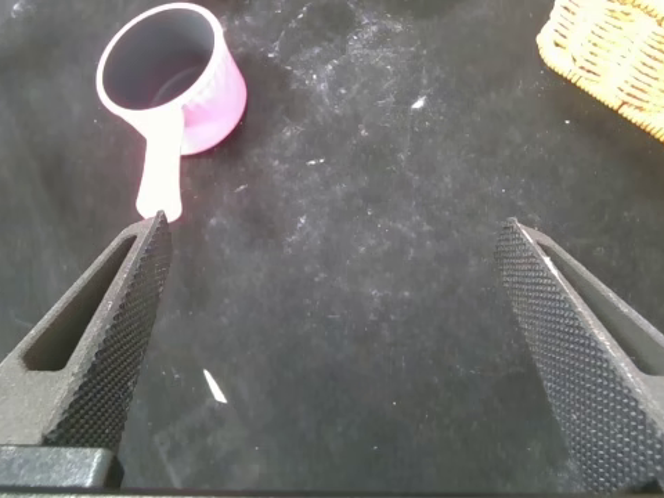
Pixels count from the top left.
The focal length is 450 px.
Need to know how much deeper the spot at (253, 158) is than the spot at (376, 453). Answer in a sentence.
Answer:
That's about 3 inches.
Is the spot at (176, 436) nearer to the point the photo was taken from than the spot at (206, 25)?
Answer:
yes
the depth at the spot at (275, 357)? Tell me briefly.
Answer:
10 inches or so.
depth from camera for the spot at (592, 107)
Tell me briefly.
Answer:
10 inches.
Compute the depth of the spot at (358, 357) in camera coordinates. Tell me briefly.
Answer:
Around 9 inches.
